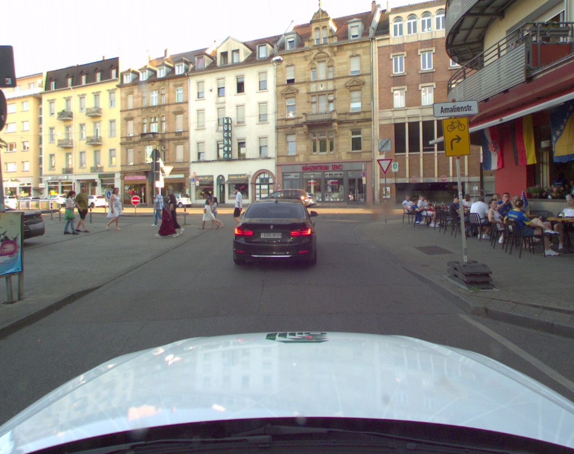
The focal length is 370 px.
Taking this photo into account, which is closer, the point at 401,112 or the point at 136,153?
the point at 401,112

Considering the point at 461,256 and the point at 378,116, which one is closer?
the point at 461,256

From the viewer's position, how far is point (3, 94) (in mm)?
5287

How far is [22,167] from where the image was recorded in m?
58.6

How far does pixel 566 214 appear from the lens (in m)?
8.77

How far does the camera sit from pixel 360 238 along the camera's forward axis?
1260cm

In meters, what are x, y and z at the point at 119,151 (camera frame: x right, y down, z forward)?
(-22.58, -10.19, 49.89)

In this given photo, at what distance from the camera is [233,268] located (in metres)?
7.72

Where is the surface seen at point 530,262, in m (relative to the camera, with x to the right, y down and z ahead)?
(4.89, 0.68, 7.50)

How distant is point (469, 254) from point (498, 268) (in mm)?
1706

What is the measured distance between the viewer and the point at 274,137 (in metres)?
40.7

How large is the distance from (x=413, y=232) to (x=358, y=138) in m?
33.5

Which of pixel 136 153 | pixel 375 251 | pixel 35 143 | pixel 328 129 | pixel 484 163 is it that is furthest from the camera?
pixel 35 143

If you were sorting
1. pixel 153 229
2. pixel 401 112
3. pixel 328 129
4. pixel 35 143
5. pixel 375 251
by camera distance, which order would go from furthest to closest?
pixel 35 143, pixel 328 129, pixel 401 112, pixel 153 229, pixel 375 251

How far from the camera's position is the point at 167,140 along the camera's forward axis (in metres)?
46.4

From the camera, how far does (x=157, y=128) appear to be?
47014mm

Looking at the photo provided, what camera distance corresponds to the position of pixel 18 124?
5786cm

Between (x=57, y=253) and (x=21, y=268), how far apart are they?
5273mm

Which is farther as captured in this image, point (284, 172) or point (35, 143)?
point (35, 143)

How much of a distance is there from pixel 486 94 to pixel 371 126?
27.8 metres

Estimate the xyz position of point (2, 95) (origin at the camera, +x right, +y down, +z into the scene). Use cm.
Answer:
(-404, -185, 518)

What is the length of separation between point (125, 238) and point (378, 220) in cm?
1217

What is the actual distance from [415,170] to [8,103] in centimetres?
3473
